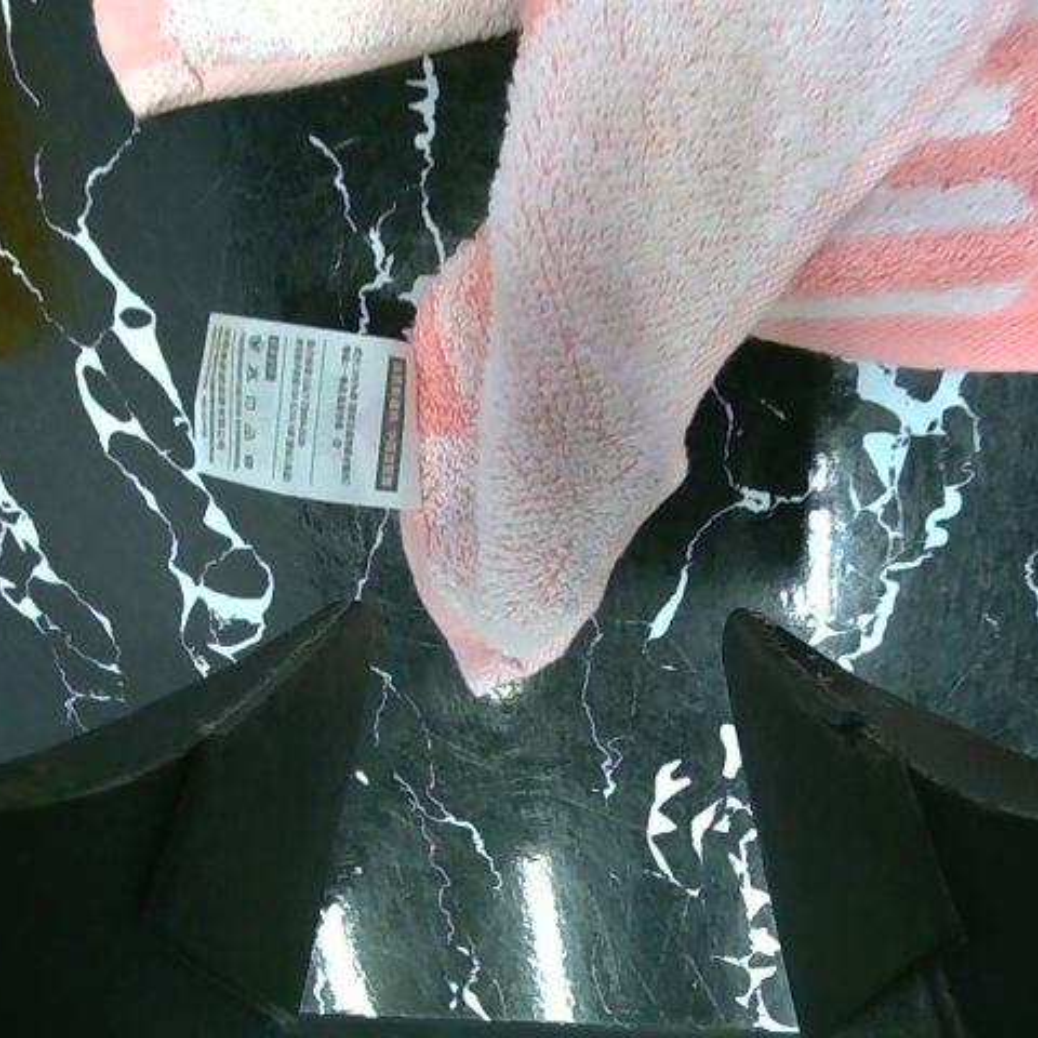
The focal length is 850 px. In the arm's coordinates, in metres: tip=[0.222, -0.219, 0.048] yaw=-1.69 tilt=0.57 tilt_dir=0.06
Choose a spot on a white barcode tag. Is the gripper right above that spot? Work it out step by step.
White barcode tag: pixel (305, 409)
Where the gripper would land: (549, 625)
Error right in the picture ~ -0.045 m
Error up in the picture ~ 0.038 m
Picture right, in the arm's axes = (cos(yaw), sin(yaw)) = (cos(-1.69), sin(-1.69)) = (-0.119, -0.993)
Picture up, in the arm's axes = (-sin(yaw), cos(yaw)) = (0.993, -0.119)
Move = error right * picture right + error up * picture up = -0.045 * (-0.119, -0.993) + 0.038 * (0.993, -0.119) = (0.043, 0.040) m
Target = tip + move = (0.222, -0.219) + (0.043, 0.040) = (0.265, -0.179) m
Distance to move = sqrt(0.043**2 + 0.040**2) = 0.059 m
Lined up (within 0.02 m)? 0.059 >= 0.02, so no
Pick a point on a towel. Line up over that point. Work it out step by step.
Towel: pixel (902, 182)
Where the gripper would land: (549, 625)
Error right in the picture ~ 0.056 m
Error up in the picture ~ 0.076 m
Picture right, in the arm's axes = (cos(yaw), sin(yaw)) = (cos(-1.69), sin(-1.69)) = (-0.119, -0.993)
Picture up, in the arm's axes = (-sin(yaw), cos(yaw)) = (0.993, -0.119)
Move = error right * picture right + error up * picture up = 0.056 * (-0.119, -0.993) + 0.076 * (0.993, -0.119) = (0.069, -0.065) m
Target = tip + move = (0.222, -0.219) + (0.069, -0.065) = (0.291, -0.284) m
Distance to move = sqrt(0.069**2 + (-0.065)**2) = 0.095 m
Lined up to begin with (within 0.02 m)? 0.095 >= 0.02, so no
